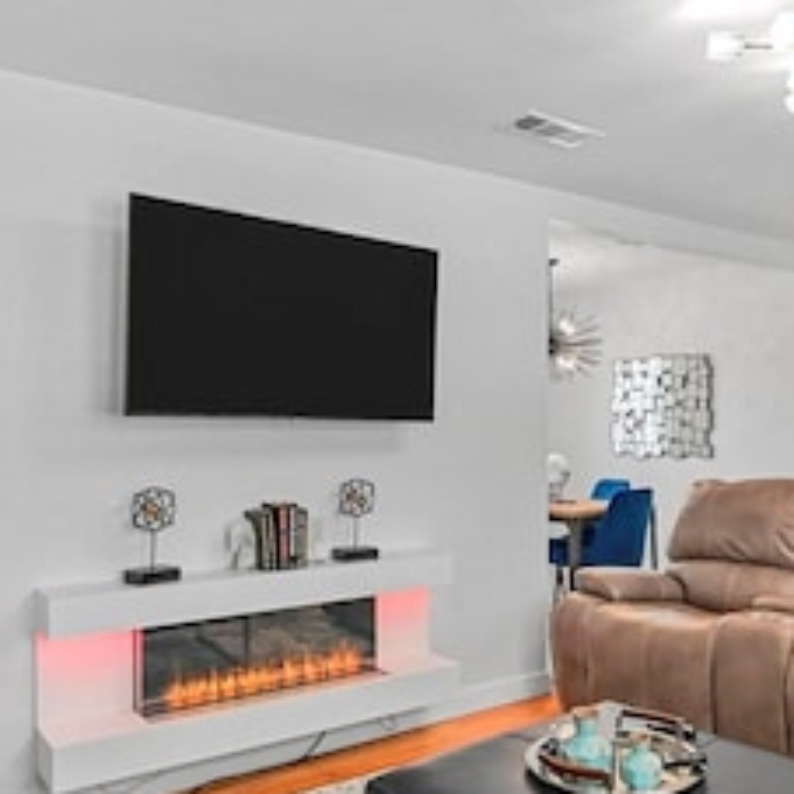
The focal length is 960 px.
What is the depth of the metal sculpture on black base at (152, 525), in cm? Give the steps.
Endpoints: (145, 486), (152, 585)
Physical size ≈ 33.2 cm
Size in pixels = sqrt((152 - 145)^2 + (585 - 486)^2) = 99 px
Depth = focal length * physical size / size in pixels = 960 * 33.2 / 99 = 321.9 cm
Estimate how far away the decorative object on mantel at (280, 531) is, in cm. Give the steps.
Endpoints: (276, 500), (276, 570)
Physical size ≈ 25.5 cm
Size in pixels = 570 - 500 = 70 px
Depth = focal length * physical size / size in pixels = 960 * 25.5 / 70 = 349.7 cm
